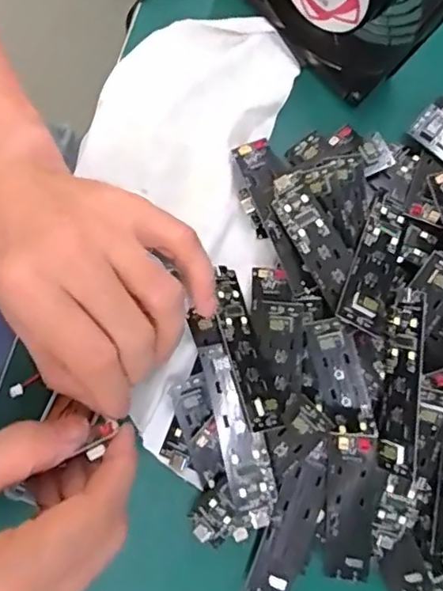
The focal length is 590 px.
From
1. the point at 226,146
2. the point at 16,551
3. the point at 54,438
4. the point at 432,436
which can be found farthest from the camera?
the point at 226,146

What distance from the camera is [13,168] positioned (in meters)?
0.272

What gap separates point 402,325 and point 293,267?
64 mm

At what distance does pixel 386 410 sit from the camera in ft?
1.014

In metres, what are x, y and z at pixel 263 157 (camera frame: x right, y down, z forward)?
(0.024, -0.080, 0.331)

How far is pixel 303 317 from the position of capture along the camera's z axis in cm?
32.5

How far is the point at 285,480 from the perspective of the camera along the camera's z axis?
324mm

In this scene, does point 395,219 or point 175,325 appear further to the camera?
point 395,219

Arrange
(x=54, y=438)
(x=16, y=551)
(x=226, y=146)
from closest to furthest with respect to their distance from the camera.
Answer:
(x=16, y=551) → (x=54, y=438) → (x=226, y=146)

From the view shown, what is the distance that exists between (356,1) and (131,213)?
16.1 centimetres

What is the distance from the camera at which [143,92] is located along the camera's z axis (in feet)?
1.136

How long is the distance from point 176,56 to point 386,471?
0.262 meters

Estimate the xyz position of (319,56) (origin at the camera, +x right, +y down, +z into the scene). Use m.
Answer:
(0.061, -0.148, 0.349)

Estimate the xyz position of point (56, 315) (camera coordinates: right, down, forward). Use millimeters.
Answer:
(-66, 8, 237)

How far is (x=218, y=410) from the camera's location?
32.1 centimetres

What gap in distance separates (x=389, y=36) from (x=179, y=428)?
26.1cm

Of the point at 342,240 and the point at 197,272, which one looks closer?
the point at 197,272

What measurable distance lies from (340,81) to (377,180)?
0.211 ft

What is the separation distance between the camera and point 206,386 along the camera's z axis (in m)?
0.323

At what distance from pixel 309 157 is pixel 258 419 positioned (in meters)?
0.152

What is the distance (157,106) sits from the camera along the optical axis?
347 mm

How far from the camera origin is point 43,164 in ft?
0.905

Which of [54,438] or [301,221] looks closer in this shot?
[54,438]
